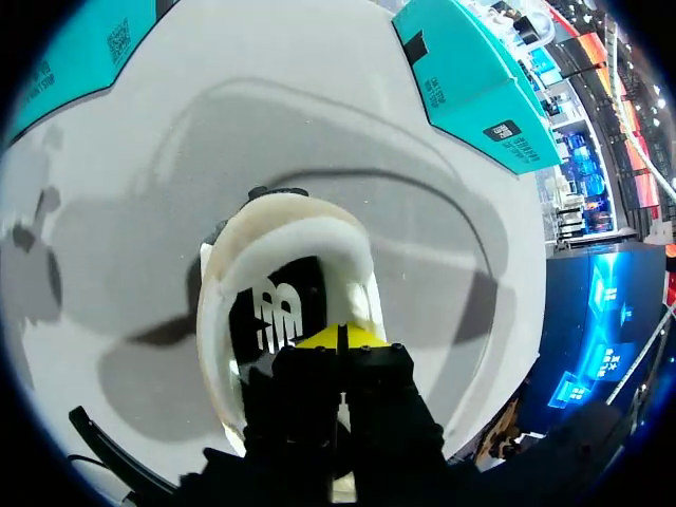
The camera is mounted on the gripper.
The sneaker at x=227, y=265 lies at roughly 7 centimetres from the camera.
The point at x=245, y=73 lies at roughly 16 centimetres from the camera.
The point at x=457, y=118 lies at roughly 24 centimetres from the camera.
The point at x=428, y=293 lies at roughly 23 centimetres from the camera.
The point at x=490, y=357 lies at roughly 30 centimetres from the camera.
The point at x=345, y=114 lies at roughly 20 centimetres from the camera.
